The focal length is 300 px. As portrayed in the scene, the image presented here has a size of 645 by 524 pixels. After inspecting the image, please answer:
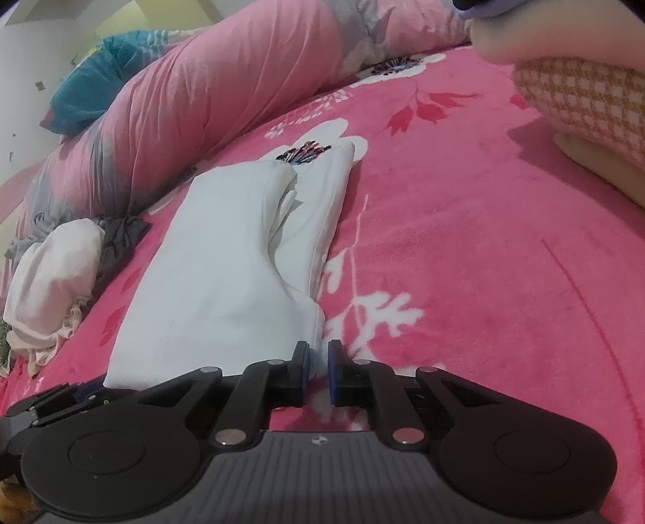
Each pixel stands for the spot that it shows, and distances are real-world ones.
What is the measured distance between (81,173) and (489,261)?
0.75m

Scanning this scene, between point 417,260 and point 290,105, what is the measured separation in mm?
525

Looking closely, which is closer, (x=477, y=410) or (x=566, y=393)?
(x=477, y=410)

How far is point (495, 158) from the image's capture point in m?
0.21

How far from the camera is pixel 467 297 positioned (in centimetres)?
14.2

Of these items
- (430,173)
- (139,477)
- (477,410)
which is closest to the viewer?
(139,477)

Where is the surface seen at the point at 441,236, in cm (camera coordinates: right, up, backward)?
(7.4, 1.6, -18.1)

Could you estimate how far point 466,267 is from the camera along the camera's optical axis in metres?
0.15

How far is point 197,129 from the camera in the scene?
0.55 meters

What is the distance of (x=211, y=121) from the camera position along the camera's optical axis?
1.791 ft

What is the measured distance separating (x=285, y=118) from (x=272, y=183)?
376mm

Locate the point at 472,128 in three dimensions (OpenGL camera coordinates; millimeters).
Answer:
(149, 136, -260)

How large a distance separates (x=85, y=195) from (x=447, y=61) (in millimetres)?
806

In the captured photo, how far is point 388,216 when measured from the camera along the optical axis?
219 mm

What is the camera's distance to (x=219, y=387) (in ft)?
0.27

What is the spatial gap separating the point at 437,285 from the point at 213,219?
7.22 inches

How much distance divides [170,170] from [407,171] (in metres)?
0.55

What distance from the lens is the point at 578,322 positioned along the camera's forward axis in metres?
0.10

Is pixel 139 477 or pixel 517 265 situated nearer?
pixel 139 477

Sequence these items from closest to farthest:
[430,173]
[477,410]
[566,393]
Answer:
[477,410] → [566,393] → [430,173]

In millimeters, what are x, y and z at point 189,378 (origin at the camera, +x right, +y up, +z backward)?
(-39, -34, -80)

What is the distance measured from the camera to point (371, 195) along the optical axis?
250mm

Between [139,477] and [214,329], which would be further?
[214,329]
